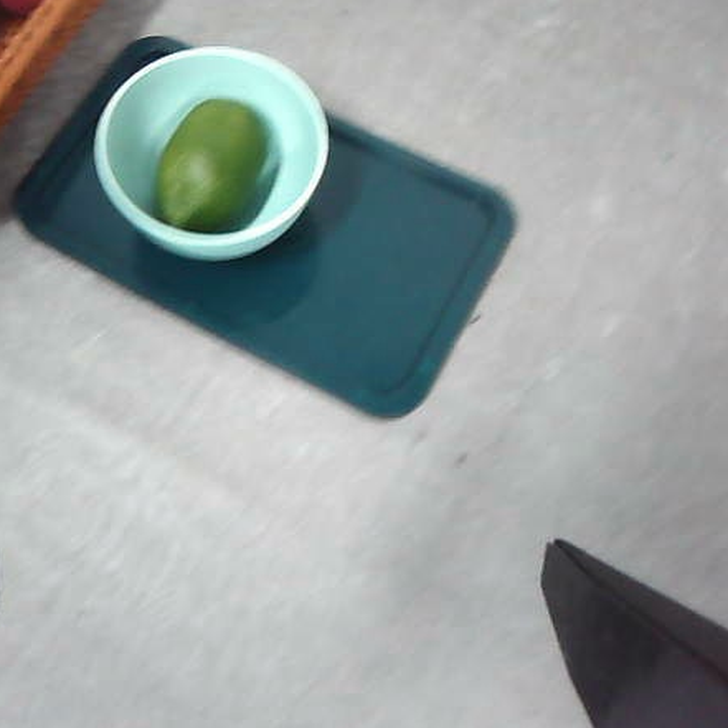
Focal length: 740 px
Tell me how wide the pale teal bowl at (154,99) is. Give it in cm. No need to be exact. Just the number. 12
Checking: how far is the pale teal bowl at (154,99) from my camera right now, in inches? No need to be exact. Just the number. 17
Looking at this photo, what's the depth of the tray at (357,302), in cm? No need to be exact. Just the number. 43
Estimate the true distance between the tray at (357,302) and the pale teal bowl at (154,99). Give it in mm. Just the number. 162
